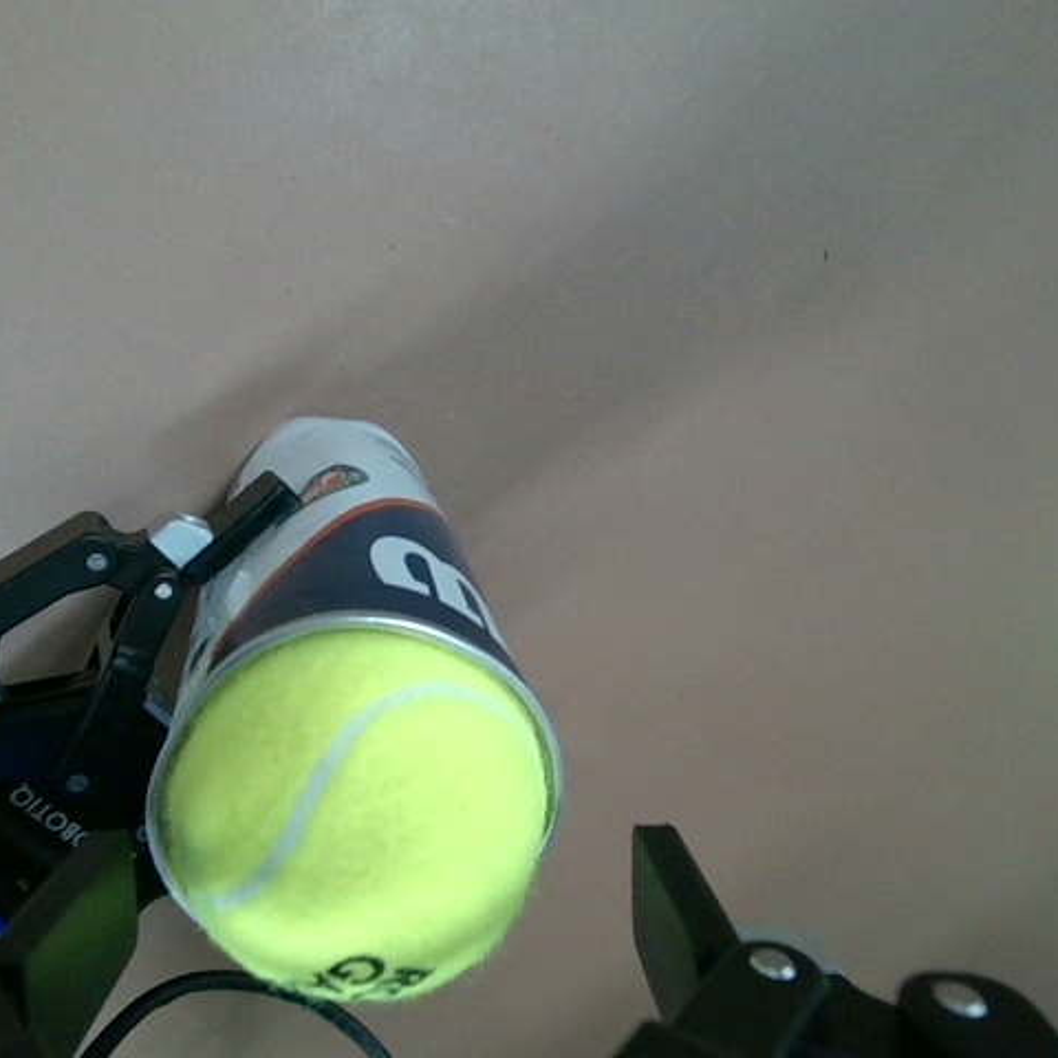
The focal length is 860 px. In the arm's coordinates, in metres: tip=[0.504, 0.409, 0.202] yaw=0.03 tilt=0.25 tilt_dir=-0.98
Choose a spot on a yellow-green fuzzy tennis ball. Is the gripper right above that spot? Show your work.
Yellow-green fuzzy tennis ball: at (355, 821)
Spot straight below the gripper: (385, 842)
Gap right in the picture ≈ -0.006 m
Gap up in the picture ≈ 0.021 m
Picture right, in the arm's axes = (cos(yaw), sin(yaw)) = (cos(0.03), sin(0.03)) = (1.000, 0.030)
Picture up, in the arm's axes = (-sin(yaw), cos(yaw)) = (-0.030, 1.000)
Move = gap right × picture right + gap up × picture up = -0.006 × (1.000, 0.030) + 0.021 × (-0.030, 1.000) = (-0.007, 0.021) m
New position = tip + move = (0.504, 0.409) + (-0.007, 0.021) = (0.497, 0.430) m
Distance to move = √((-0.007)² + 0.021²) = 0.022 m
Lined up (within 0.02 m)? 0.022 ≥ 0.02, so no
